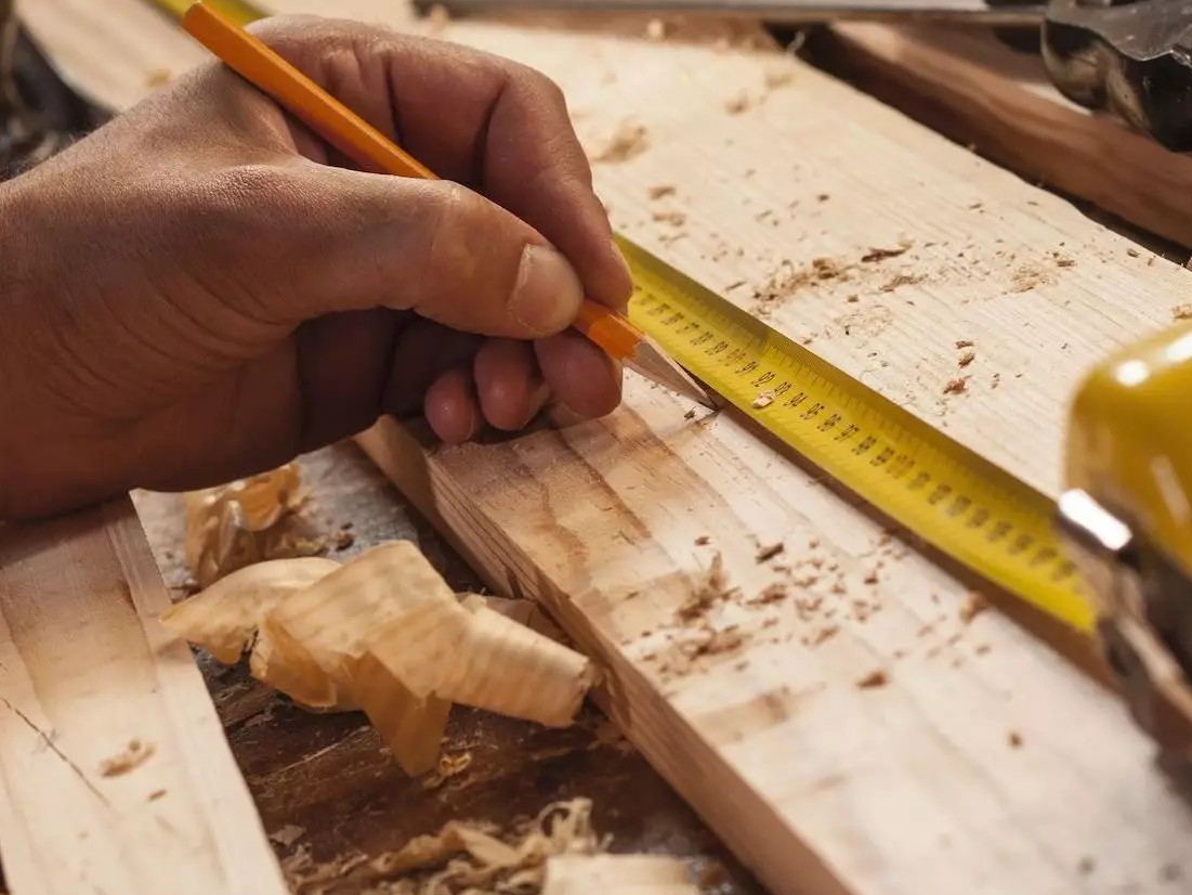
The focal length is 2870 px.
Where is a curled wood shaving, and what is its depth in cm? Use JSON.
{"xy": [387, 647], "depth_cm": 63.9}
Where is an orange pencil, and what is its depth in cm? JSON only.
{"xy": [400, 163], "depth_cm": 72.0}
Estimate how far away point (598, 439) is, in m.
0.697
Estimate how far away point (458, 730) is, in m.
0.651
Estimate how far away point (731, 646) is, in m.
0.616
